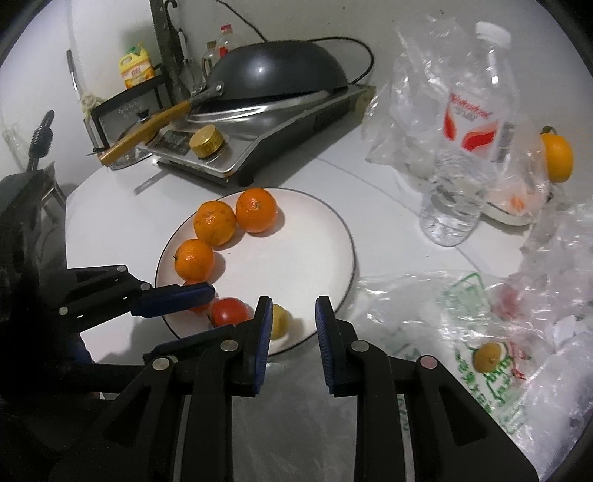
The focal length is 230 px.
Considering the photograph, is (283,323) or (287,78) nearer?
(283,323)

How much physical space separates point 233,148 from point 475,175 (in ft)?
0.799

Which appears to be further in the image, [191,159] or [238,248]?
[191,159]

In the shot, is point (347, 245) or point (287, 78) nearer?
point (347, 245)

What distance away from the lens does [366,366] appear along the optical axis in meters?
0.066

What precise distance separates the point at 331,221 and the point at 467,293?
0.460 feet

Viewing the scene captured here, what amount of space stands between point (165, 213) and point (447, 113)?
0.355 metres

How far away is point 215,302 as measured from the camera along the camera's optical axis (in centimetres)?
16.2

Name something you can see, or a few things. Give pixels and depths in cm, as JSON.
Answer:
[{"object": "printed plastic bag", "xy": [482, 297], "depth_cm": 14.1}]

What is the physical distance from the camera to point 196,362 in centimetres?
7.1

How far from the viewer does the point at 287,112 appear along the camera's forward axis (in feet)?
0.896

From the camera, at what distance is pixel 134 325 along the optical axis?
17.7 centimetres

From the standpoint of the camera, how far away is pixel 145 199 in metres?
0.326

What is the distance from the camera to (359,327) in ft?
0.533

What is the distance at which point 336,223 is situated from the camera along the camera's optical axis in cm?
19.9

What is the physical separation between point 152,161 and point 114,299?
0.461 metres

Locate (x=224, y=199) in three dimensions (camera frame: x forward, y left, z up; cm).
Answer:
(23.8, 7.5, 4.6)

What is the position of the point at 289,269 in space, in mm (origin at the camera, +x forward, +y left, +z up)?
(200, 3, -24)
